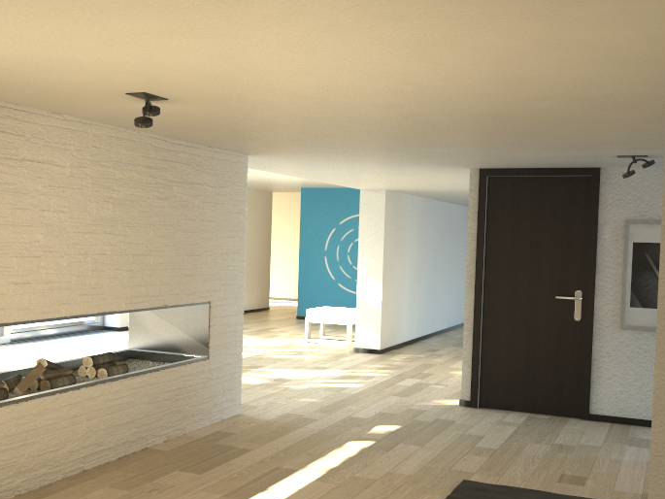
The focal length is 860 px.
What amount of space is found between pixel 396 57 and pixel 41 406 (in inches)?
105

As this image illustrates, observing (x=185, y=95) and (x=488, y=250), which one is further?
(x=488, y=250)

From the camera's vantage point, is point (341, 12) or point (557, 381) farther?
point (557, 381)

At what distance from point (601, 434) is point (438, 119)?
3095mm

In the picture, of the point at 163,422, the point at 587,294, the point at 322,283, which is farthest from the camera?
the point at 322,283

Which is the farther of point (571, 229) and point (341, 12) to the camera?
point (571, 229)

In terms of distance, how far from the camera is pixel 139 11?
238 cm

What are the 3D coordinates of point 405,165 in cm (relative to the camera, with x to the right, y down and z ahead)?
(58, -67, 698)

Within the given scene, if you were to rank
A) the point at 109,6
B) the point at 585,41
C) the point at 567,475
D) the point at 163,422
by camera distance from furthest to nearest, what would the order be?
1. the point at 163,422
2. the point at 567,475
3. the point at 585,41
4. the point at 109,6

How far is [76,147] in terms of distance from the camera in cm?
457

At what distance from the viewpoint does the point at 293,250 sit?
18.6 meters

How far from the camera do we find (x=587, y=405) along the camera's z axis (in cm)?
677

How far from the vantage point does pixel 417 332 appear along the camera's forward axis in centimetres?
1176

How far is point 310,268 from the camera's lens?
14320 mm

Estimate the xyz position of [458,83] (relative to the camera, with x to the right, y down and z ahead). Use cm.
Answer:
(48, -64, 339)

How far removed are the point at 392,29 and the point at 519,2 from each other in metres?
0.42

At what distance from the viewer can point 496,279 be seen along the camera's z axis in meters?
7.08

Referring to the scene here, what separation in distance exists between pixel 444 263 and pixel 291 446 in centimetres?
773

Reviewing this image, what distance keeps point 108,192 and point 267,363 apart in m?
4.62

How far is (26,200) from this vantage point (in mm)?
4218

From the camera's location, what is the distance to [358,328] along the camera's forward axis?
1036cm

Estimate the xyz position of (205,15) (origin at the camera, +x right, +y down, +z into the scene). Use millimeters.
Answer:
(-356, -655, 2408)

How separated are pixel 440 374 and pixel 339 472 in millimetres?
4076
